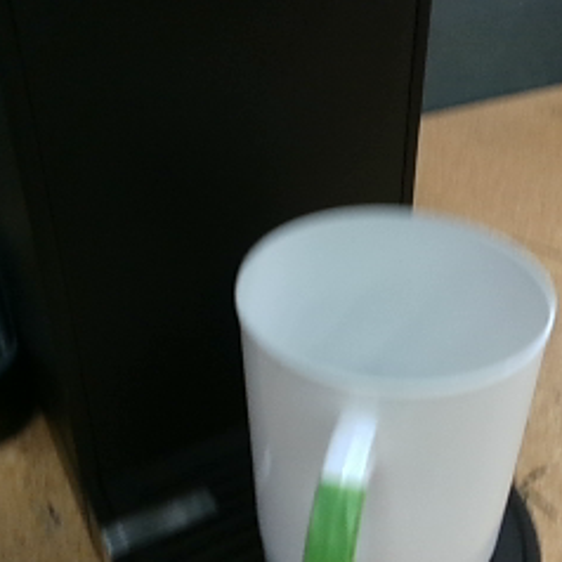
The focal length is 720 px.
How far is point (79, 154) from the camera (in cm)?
17.5
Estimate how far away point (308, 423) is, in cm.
14.5
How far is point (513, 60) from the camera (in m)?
0.68
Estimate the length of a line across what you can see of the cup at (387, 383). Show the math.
Physical span ≈ 6.2 cm
Endpoints: (246, 383), (534, 383)
Apparent span = 534 - 246 = 288 px
